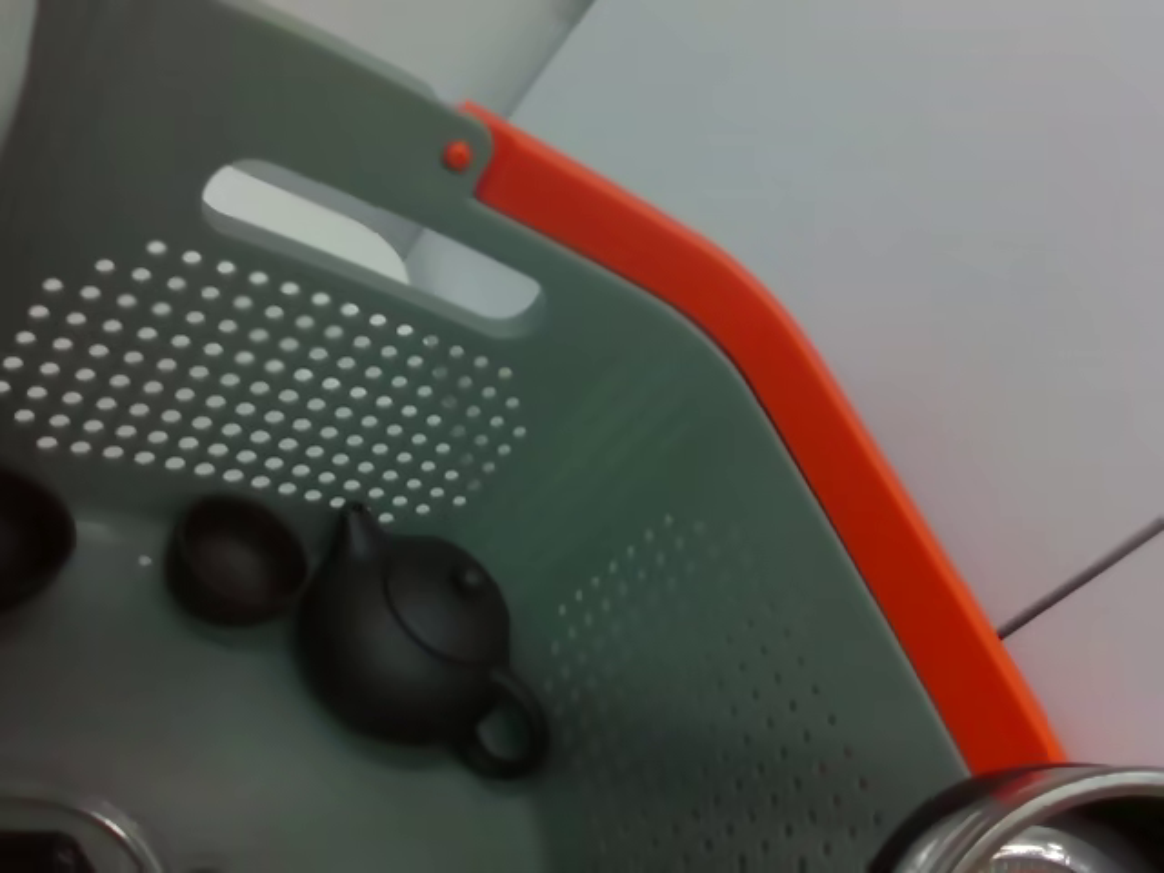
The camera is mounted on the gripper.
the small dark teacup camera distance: 38.1 cm
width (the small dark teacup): 4.6 cm
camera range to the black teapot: 36.3 cm
